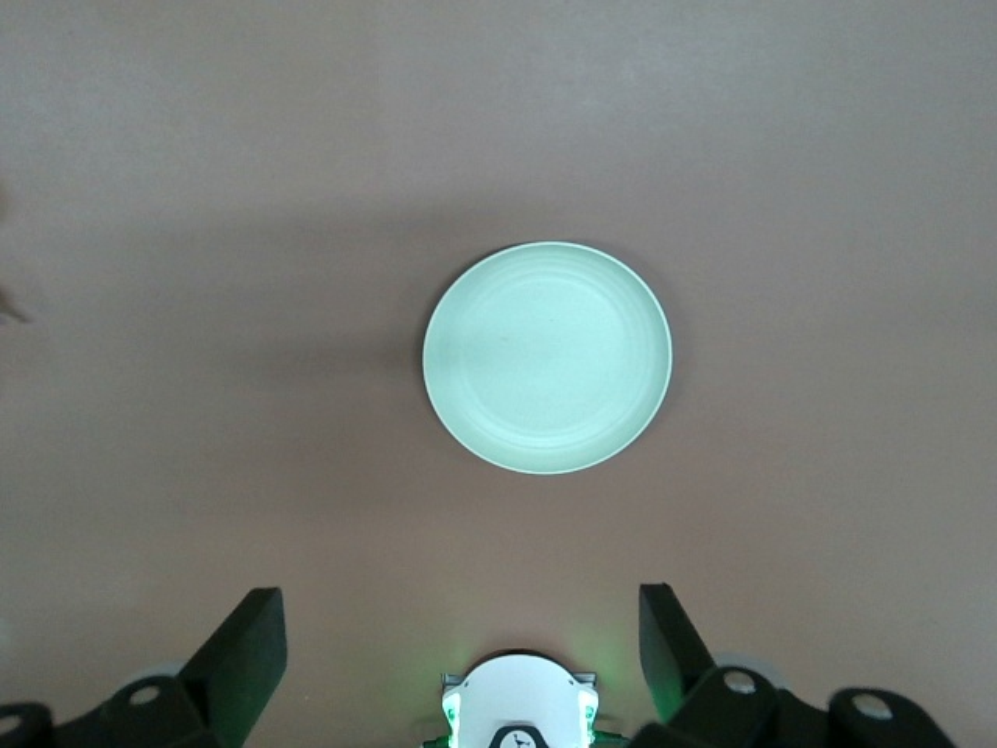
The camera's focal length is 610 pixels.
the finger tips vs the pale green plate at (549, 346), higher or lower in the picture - lower
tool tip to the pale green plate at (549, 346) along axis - 40.5 centimetres
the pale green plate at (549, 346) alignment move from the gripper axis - right by 5.8 centimetres; up by 4.1 centimetres
